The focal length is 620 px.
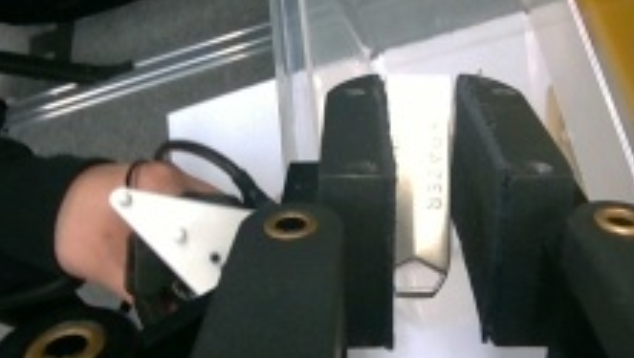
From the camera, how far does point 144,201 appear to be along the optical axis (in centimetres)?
28.8

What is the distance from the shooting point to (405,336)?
41.8cm

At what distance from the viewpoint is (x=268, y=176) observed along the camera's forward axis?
19.65 inches

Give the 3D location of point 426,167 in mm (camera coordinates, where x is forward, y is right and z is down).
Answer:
(102, 18, -2)

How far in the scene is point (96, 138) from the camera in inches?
56.25

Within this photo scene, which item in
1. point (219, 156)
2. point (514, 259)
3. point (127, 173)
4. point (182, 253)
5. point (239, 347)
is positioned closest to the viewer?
point (239, 347)

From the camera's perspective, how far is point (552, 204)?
80 millimetres

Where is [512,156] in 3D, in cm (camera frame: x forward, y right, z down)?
(8.3, 2.7, -0.3)

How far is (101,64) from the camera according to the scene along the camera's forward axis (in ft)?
4.786

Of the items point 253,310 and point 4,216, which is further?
point 4,216

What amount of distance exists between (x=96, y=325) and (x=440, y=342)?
369mm

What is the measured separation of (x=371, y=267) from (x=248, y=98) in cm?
45.8

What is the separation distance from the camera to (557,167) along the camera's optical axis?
0.081 meters

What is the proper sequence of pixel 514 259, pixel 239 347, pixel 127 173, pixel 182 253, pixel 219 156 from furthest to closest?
1. pixel 127 173
2. pixel 219 156
3. pixel 182 253
4. pixel 514 259
5. pixel 239 347

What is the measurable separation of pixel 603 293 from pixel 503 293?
0.073 feet

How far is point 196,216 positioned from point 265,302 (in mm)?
233

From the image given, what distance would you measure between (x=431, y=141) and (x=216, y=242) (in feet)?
0.675

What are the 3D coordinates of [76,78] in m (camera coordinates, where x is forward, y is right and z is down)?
(1.455, -0.542, -0.230)

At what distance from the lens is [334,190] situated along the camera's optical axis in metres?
0.084

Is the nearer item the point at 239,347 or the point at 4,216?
the point at 239,347

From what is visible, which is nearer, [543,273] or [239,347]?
[239,347]

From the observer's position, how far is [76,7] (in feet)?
4.594

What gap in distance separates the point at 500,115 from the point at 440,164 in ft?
0.043
